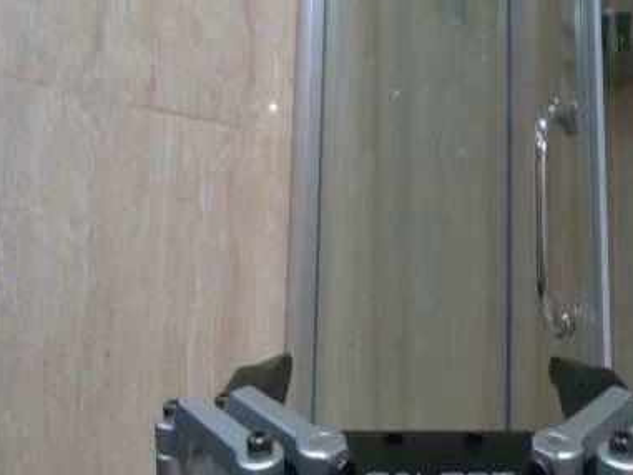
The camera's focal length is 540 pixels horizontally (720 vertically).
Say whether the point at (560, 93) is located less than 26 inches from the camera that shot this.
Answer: Yes.
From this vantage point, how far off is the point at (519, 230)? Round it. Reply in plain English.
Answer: 19 inches or so.
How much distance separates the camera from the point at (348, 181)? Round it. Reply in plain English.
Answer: That's 30 inches.
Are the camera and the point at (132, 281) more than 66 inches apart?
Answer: No.
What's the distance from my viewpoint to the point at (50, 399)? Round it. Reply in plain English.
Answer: Estimated at 27 inches.
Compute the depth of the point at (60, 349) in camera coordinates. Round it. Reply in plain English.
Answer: The point at (60, 349) sits about 27 inches away.
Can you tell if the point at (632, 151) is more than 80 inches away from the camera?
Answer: No.
